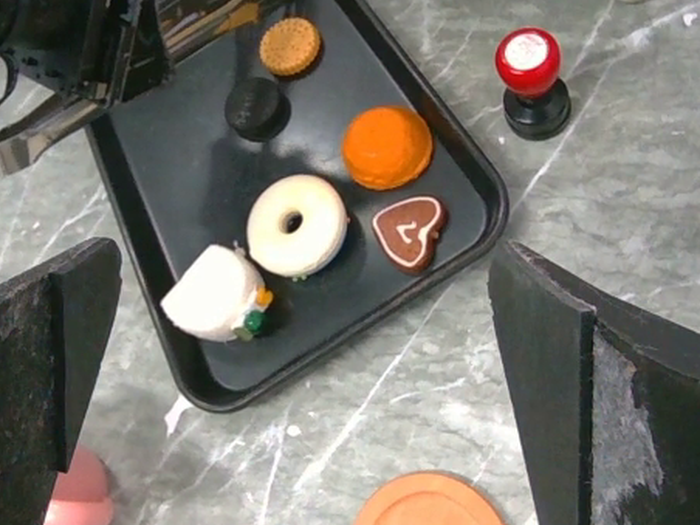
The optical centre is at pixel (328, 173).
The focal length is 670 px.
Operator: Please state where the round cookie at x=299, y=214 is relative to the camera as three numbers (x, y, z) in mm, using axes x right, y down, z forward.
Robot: (-19, 27, 445)
